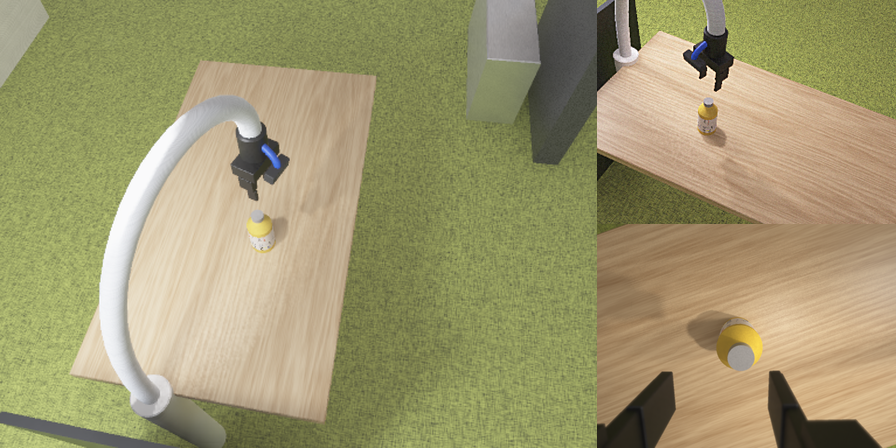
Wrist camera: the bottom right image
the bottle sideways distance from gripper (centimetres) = 0.9 to the right
